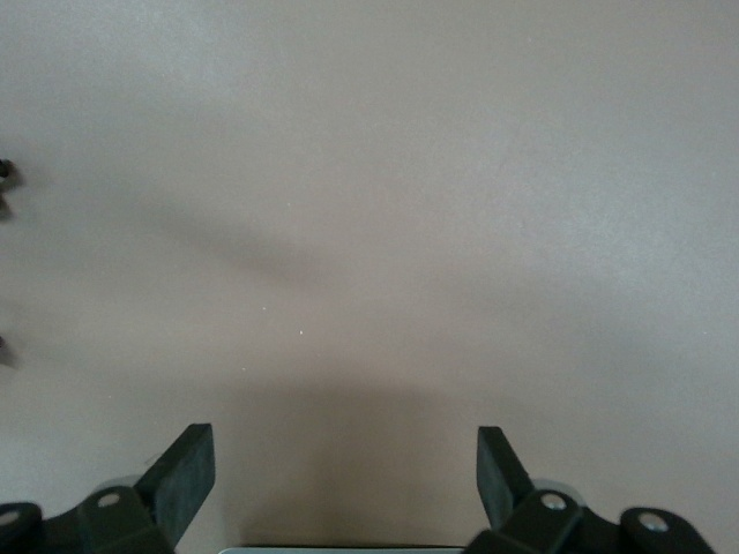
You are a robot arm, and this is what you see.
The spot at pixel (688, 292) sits 0.363 metres from the camera.
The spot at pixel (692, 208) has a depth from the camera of 0.345 metres.
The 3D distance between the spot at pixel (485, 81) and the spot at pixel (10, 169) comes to 0.357 metres.
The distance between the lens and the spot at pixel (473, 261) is 0.354 metres.
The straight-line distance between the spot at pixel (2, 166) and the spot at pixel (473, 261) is 0.359 metres.
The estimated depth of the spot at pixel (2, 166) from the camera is 0.326 metres.
